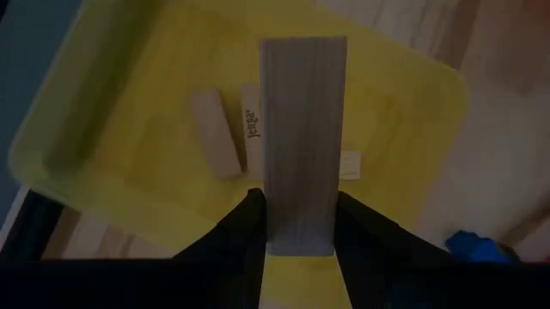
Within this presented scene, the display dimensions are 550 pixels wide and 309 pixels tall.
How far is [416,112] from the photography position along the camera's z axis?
0.244 m

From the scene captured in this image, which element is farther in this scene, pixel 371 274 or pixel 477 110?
pixel 477 110

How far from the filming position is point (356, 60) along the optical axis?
0.784 ft

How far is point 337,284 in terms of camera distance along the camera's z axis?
0.242 metres

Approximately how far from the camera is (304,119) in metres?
0.086

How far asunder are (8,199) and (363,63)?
33.0 centimetres

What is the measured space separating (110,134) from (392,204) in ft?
0.829

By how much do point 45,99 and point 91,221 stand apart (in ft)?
0.367

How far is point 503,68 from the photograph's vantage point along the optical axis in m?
0.246

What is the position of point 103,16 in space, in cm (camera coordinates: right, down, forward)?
(-12.3, -9.9, 19.5)

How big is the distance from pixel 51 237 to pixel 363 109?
0.295 metres

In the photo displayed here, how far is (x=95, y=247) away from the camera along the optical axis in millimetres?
240

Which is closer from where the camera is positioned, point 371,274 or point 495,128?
point 371,274

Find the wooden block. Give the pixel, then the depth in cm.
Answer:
(302, 147), 8.9 cm

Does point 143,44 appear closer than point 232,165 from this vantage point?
No

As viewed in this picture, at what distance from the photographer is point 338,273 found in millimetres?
242

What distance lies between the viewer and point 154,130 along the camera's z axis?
0.240 meters

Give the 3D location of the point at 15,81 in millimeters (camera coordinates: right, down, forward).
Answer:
(-227, -65, 239)

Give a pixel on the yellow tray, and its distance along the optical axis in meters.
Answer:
(102, 129), 0.237 meters
